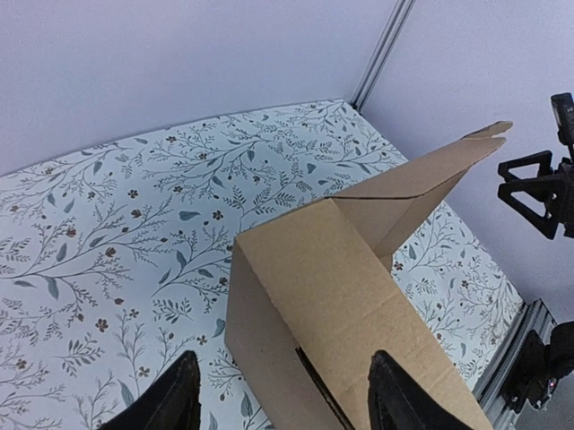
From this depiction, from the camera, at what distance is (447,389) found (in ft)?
0.383

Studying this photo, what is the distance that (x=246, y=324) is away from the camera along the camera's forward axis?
0.644 ft

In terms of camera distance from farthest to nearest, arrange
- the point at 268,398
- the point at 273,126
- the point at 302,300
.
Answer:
1. the point at 273,126
2. the point at 268,398
3. the point at 302,300

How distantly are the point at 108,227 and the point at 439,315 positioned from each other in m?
0.545

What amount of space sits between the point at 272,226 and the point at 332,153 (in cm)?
51.0

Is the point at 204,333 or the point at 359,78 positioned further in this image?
the point at 359,78

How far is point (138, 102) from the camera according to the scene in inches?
18.86

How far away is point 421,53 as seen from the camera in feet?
2.094

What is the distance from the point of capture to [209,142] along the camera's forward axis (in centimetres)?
55.8

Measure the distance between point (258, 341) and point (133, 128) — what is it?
485 mm

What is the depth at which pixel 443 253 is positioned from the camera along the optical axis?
1.797ft

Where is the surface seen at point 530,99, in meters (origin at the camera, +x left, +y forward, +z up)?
(-0.509, 0.461, 0.228)

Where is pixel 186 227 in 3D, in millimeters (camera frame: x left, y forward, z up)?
(143, 438, -25)

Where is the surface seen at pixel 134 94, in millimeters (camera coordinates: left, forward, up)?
(257, 461, 200)

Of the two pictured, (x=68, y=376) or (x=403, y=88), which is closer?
(x=68, y=376)

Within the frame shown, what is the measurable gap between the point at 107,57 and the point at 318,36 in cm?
42.8

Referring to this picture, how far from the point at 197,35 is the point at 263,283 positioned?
0.468 meters

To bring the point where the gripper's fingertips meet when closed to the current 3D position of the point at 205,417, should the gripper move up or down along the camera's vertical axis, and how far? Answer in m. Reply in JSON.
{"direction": "down", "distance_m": 0.184}

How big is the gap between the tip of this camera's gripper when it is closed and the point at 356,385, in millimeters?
45

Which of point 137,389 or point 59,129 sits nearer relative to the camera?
point 137,389

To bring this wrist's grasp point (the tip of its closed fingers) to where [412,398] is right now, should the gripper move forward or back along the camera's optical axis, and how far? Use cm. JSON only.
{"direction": "back", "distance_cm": 2.9}

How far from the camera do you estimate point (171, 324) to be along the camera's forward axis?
346mm

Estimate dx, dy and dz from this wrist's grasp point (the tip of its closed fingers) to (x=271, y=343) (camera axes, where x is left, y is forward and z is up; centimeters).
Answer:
(0.7, 6.7, -2.2)

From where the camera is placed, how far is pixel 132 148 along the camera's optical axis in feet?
1.643

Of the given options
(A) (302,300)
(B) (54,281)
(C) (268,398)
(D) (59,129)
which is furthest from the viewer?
(D) (59,129)

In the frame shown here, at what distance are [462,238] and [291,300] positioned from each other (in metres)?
0.601

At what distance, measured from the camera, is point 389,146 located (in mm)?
722
